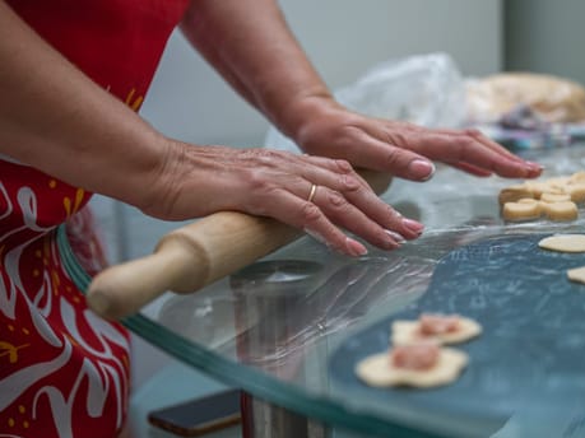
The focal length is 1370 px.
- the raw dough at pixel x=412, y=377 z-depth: 70.2 centimetres
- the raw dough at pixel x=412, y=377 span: 5.7 centimetres
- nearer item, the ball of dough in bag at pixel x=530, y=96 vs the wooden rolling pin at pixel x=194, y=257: the wooden rolling pin
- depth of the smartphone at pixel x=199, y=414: 121.7 centimetres
